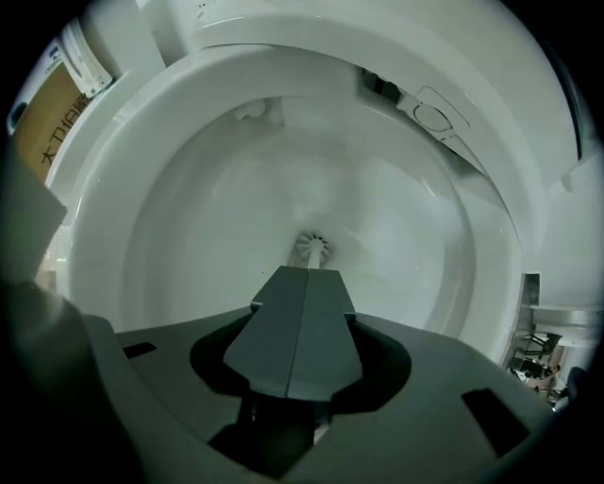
How do the bowl at x=190, y=190 and the spot at x=297, y=144 compare, which is closer to the camera? Answer in JSON.

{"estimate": "bowl at x=190, y=190"}

How do the spot at x=422, y=290 and the spot at x=377, y=289 compare, which is closer to the camera? Answer in JSON.

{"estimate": "spot at x=422, y=290"}

How do the spot at x=378, y=180 and the spot at x=283, y=270 compare, which is closer to the camera? Answer in JSON.

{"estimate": "spot at x=283, y=270"}

Along the viewing direction, how far away is the spot at x=348, y=170? Answer in cm. Answer in JSON.

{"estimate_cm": 16.3}

What is the depth value of the spot at x=359, y=159? Answer in cm. Answer in JSON.

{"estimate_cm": 15.0}

Straight-line distance, the bowl at x=190, y=190 to the spot at x=359, y=159? Answer in cm. Answer in JSON.

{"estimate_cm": 18.5}

Let me check the distance from the spot at x=297, y=144 to the spot at x=283, y=270. Answer in cm. Answer in JSON.

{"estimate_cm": 14.0}

